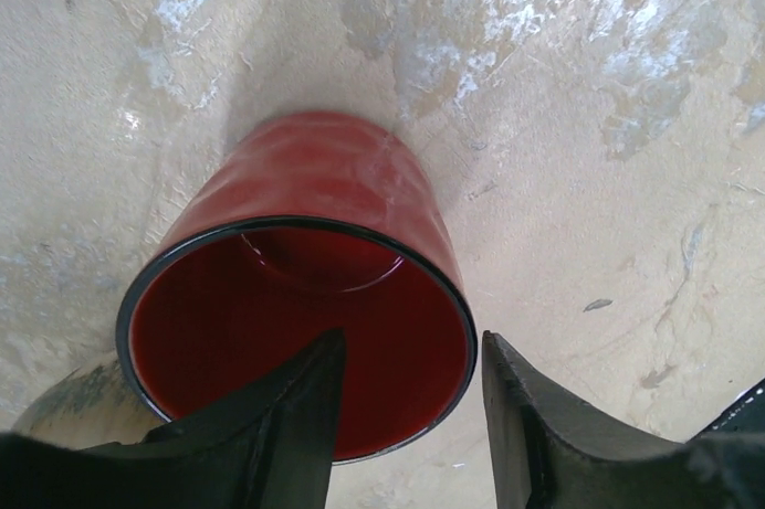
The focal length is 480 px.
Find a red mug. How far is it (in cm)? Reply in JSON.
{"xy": [305, 248], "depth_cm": 19.3}
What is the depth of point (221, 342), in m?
0.154
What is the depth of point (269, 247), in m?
0.190
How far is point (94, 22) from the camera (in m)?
0.144
